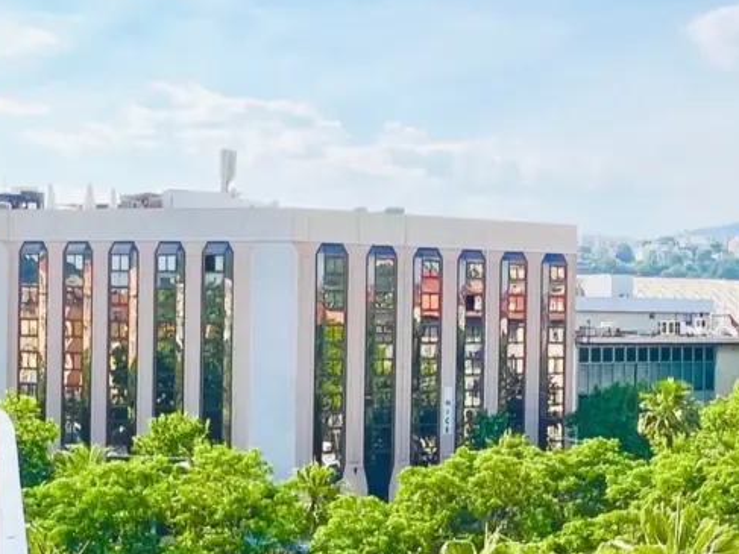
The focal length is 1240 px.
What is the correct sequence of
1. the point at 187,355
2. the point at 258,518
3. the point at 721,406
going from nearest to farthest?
the point at 258,518 < the point at 721,406 < the point at 187,355

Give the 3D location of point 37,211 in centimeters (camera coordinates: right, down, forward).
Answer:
(-1558, -300, 5933)

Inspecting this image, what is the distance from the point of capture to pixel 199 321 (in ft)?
186

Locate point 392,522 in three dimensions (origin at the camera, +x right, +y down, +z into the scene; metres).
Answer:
(0.51, 5.49, 27.25)

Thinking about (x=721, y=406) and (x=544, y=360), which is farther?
(x=544, y=360)

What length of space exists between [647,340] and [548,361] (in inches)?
403

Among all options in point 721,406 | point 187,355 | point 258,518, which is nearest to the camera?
point 258,518

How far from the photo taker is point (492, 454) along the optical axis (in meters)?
31.7

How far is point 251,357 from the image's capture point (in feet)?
183

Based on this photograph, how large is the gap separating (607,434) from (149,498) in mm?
39046

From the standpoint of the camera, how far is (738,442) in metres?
32.2

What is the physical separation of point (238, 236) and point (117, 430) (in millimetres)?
10814

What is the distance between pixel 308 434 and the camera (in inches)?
2184

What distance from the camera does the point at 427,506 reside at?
29711 millimetres

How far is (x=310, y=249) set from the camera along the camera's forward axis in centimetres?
5618

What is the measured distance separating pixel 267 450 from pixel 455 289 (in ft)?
41.2

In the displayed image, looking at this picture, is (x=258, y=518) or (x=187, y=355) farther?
(x=187, y=355)

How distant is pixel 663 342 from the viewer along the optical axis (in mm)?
71680

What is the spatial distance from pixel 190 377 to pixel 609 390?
21.9 m

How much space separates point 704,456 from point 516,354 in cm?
3050

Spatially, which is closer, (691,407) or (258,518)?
(258,518)

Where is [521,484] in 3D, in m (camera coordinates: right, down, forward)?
(3.89, 5.34, 31.26)

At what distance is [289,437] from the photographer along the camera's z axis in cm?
5507
